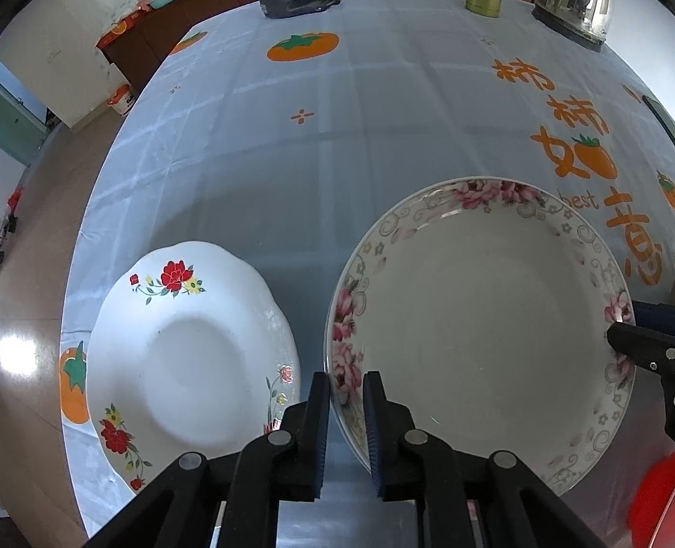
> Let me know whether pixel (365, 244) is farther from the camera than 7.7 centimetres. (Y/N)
Y
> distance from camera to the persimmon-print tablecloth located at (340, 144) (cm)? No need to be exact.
It's 21 centimetres away.
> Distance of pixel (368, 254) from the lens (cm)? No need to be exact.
Somewhere near 14 centimetres.
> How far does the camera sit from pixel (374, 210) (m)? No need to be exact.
Pixel (374, 210) sits about 0.19 metres away.
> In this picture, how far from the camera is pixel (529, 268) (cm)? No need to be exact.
About 14 centimetres from the camera.
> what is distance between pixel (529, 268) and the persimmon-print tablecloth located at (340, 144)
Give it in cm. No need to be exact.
It's about 16 centimetres.
